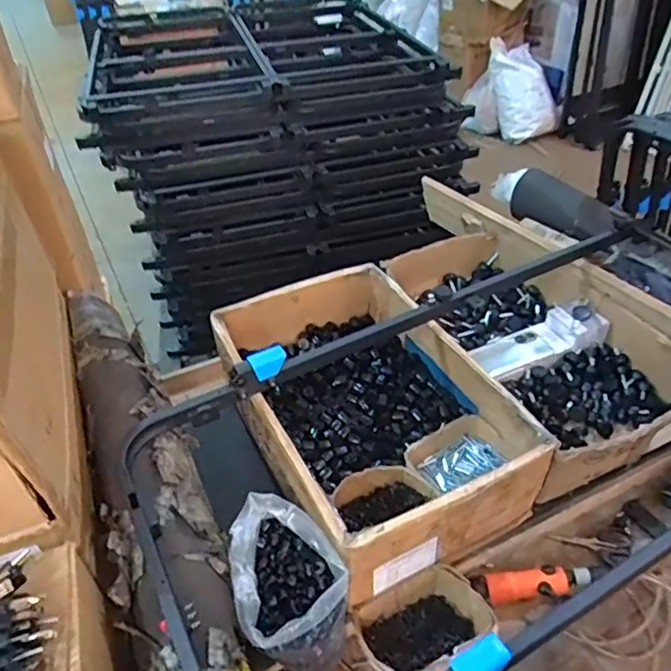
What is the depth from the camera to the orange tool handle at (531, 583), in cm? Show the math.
Opposite edges: (487, 590), (591, 575)
Actual size parallel to the image plane ~ 15.4 cm
Apparent size = sqrt((591 - 487)**2 + (590 - 575)**2) = 105 px
Focal length ~ 580 px
Depth = focal length * actual size / apparent size = 580 * 15.4 / 105 = 85.1 cm
